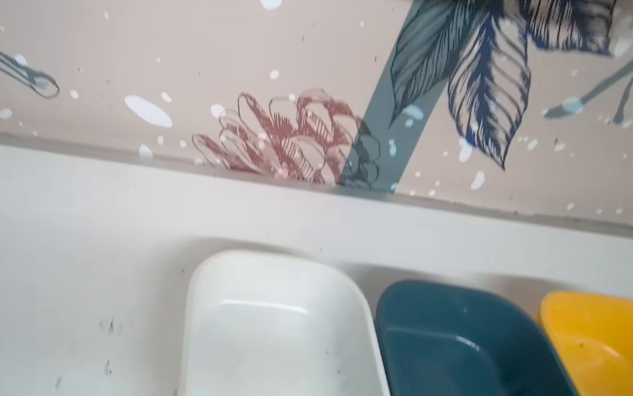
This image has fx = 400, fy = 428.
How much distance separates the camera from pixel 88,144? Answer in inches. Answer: Around 20in
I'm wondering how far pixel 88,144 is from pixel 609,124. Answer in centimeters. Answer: Around 69cm
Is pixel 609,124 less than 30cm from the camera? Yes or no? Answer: No
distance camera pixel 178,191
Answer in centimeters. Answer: Around 48cm
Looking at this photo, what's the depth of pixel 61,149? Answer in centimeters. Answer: Around 48cm
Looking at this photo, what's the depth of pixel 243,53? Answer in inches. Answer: Around 18in
